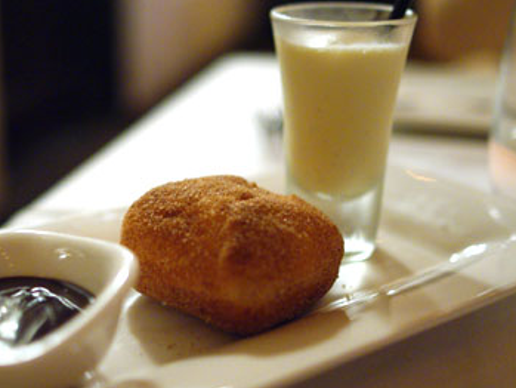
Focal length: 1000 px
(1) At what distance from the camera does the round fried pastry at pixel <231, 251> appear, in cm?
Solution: 31.2 centimeters.
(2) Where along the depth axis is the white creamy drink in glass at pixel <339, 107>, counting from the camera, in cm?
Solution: 36.8 centimeters.
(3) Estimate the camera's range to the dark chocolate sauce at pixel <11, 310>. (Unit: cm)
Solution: 28.8 centimeters.
